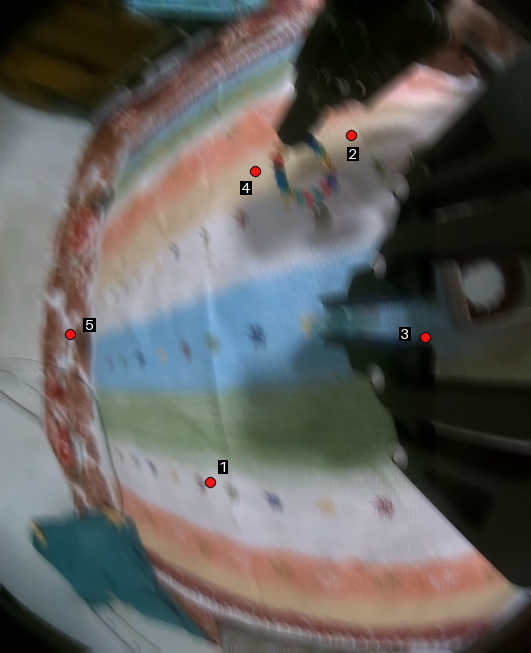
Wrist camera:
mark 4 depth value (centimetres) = 29
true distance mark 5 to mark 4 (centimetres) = 66
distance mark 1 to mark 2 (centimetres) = 47
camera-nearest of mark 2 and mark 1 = mark 2
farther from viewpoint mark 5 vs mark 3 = mark 5
